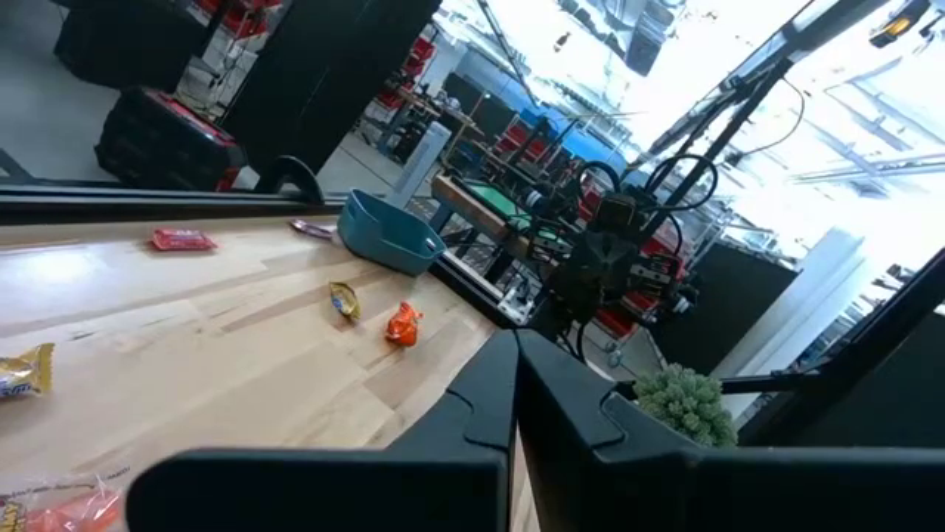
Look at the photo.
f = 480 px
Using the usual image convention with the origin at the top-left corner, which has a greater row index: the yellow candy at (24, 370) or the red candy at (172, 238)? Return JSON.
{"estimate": "the yellow candy"}
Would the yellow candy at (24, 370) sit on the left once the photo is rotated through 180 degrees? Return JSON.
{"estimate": "no"}
